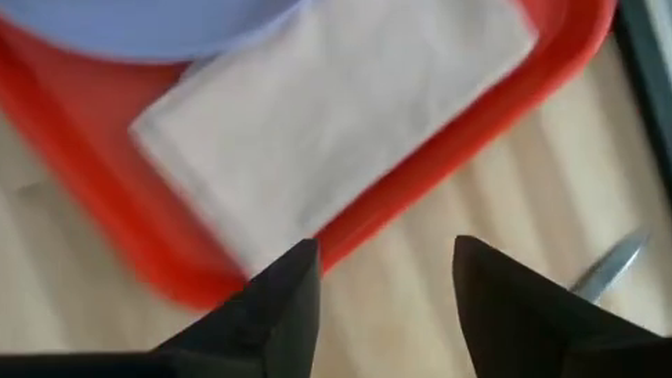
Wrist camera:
Check: pixel (259,36) nearer than 10 cm to camera? Answer yes or no.
Answer:
No.
Let me know the depth of pixel (119,263). Round it.
Answer:
28 cm.
I'm wondering how far pixel (253,283) is from pixel (259,36). Round it.
Answer:
22 cm.
In this picture, how far from the camera is pixel (173,86)? Round it.
Answer:
28 cm.
